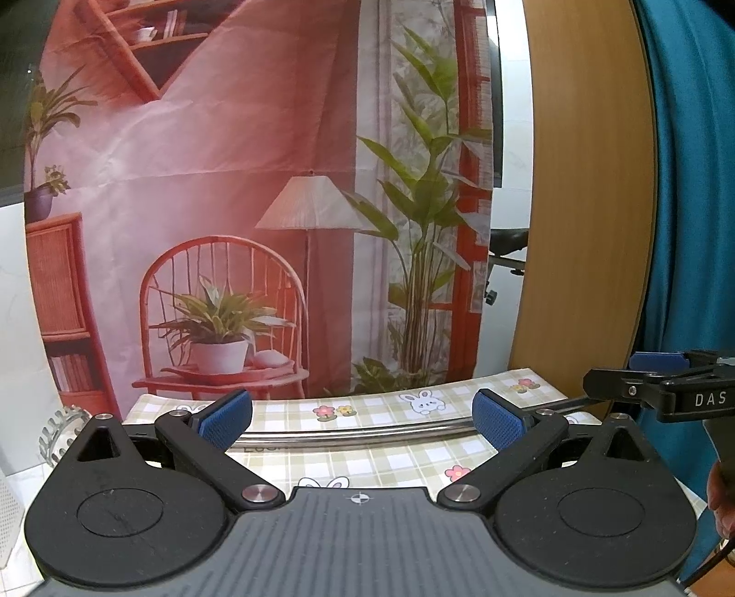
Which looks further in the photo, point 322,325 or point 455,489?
point 322,325

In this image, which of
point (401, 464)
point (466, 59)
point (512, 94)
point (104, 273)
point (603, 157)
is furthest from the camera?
point (512, 94)

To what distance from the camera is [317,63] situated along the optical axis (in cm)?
62.4

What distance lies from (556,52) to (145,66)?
0.95 metres

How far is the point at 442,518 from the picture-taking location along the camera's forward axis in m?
0.05

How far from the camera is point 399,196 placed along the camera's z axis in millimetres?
779

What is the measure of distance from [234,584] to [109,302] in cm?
83.3

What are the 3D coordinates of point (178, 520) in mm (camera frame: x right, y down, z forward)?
(-33, 38, 47)

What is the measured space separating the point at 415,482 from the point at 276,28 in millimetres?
941

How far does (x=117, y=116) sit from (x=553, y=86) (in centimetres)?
99.7

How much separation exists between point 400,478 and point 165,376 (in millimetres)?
615

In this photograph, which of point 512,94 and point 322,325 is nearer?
point 322,325

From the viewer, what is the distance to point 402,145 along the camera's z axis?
0.74 metres

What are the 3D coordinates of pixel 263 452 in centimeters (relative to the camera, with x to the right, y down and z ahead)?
(-15.6, 22.8, 50.6)

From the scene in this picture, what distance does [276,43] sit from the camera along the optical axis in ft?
1.90

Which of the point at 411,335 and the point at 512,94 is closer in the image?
the point at 411,335

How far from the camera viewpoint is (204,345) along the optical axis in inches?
29.58

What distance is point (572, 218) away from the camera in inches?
25.55

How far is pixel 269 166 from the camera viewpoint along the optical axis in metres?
0.67

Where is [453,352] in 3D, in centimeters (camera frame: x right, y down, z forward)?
(26.3, 11.9, 94.2)

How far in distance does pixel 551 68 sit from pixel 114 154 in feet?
3.35

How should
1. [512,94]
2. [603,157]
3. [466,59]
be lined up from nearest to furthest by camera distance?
1. [603,157]
2. [466,59]
3. [512,94]

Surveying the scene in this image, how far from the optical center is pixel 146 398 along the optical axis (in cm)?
61.4
